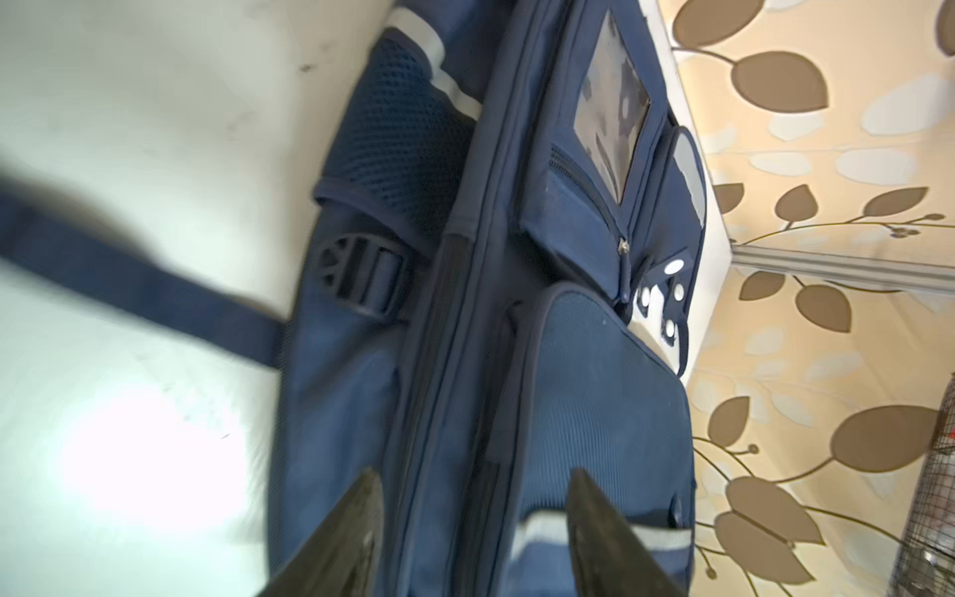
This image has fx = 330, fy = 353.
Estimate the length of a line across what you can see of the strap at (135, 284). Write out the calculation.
True size ≈ 1.9 cm
Opposite edges: (123, 310), (145, 263)
Apparent size = √((145 - 123)² + (310 - 263)²) = 52 px
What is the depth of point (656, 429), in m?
0.22
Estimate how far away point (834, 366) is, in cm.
60.4
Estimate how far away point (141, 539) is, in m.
0.15
